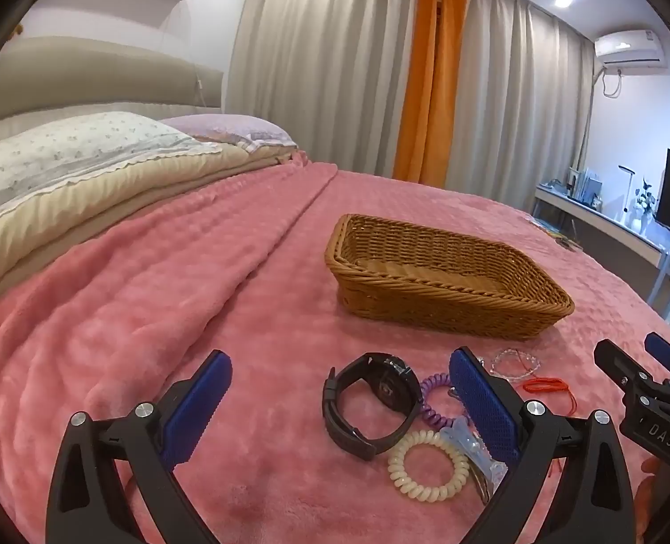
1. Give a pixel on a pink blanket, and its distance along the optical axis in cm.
x=164, y=293, 23.4cm
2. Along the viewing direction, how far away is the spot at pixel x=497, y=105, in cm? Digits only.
156.3
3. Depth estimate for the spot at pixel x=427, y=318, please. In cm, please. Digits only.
25.6
